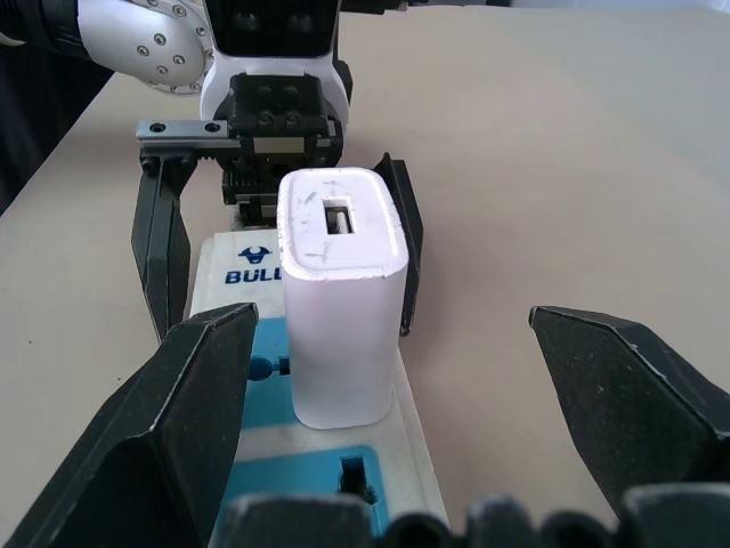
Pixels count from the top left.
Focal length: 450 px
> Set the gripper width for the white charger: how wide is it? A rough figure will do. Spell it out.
One inch
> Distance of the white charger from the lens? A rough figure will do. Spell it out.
Four inches
